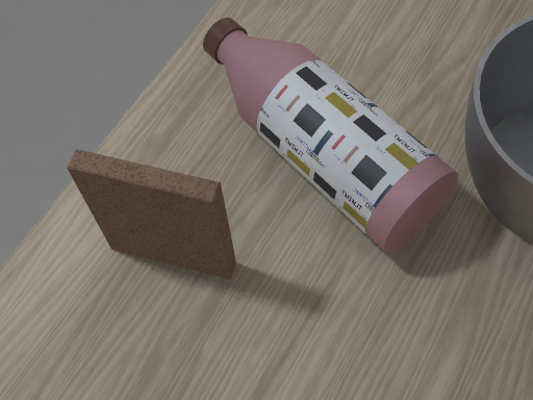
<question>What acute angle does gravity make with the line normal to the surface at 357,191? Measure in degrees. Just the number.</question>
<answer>54</answer>
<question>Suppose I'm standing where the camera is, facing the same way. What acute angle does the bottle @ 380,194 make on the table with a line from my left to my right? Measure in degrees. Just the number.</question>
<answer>49</answer>
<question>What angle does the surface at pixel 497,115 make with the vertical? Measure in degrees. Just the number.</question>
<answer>23</answer>
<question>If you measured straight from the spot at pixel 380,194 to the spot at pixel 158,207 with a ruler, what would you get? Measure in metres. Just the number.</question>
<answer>0.126</answer>
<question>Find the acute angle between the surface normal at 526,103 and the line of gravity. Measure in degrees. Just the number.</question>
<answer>66</answer>
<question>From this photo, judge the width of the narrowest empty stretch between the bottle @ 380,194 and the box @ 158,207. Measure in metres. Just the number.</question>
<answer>0.064</answer>
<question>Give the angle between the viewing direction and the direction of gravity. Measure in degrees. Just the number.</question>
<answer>29</answer>
